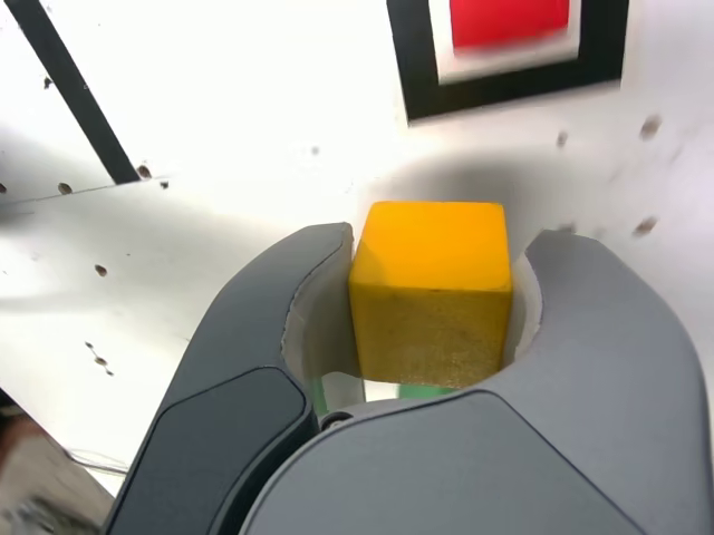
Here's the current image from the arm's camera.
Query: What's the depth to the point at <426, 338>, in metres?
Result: 0.113 m
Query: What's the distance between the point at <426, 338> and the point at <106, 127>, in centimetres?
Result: 23.9 cm
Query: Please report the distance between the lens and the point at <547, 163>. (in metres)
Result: 0.222 m
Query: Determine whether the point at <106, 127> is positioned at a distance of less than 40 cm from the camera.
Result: yes
